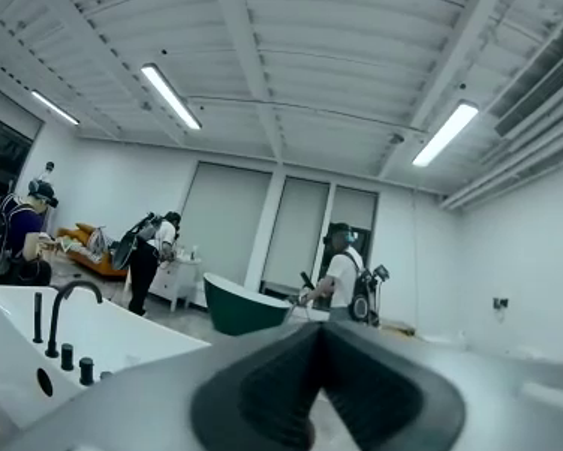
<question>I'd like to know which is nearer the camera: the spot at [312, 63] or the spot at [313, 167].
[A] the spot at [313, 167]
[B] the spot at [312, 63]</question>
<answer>[B]</answer>
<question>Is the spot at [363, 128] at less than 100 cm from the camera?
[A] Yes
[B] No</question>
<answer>[B]</answer>
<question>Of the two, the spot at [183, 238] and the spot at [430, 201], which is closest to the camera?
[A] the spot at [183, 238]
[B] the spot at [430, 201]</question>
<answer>[B]</answer>
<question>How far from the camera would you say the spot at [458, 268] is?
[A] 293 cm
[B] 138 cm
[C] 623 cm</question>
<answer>[A]</answer>
